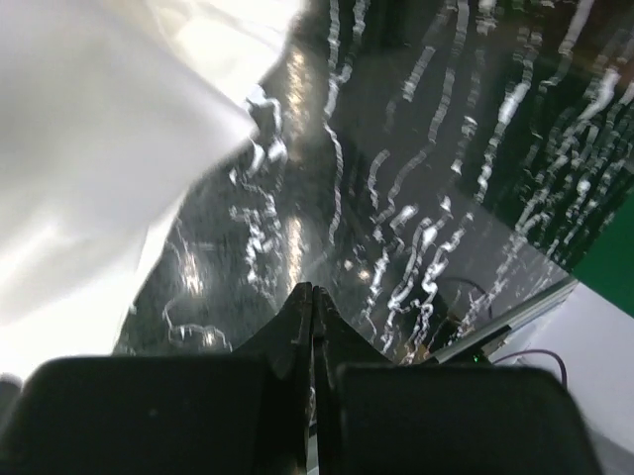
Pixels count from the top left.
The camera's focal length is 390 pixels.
(1) What's the camera's distance to the surface at [111, 273]? Give it in centimetres. Round it.
Solution: ~18 centimeters
(2) Please estimate how far the surface at [68, 107] lies from the surface at [538, 152]. Give it in centimetres. Round it.
Solution: ~33 centimeters
(3) How far does the camera sit from the surface at [426, 21]? Give it in centimetres. Round it.
Solution: ~18 centimeters
